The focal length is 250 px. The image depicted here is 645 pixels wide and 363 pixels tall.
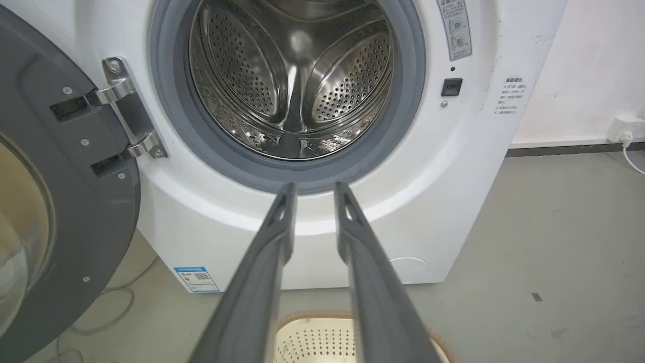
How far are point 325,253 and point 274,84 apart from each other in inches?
18.85

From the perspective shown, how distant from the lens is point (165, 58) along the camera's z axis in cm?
28.6

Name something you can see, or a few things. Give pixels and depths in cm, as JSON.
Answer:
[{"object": "drum", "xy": [297, 91], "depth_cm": 70.7}]

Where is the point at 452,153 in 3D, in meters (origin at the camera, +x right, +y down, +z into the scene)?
(0.189, -0.031, 0.351)

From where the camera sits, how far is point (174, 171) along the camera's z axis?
0.387 m

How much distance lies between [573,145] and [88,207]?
4.758ft

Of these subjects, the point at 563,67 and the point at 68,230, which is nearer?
the point at 68,230

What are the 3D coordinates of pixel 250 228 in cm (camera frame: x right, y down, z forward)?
(-12.4, 9.4, 44.1)

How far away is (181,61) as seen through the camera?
1.016ft

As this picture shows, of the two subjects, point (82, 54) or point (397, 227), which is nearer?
point (82, 54)

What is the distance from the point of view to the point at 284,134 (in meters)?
0.753

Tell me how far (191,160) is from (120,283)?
1.794 ft

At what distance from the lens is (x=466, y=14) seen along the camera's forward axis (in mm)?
259

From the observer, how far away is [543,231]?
0.690m

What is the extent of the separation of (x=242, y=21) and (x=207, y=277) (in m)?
0.606

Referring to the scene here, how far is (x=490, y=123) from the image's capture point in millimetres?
317

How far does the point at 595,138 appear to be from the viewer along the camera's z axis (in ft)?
3.045

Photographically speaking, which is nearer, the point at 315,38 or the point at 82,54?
the point at 82,54
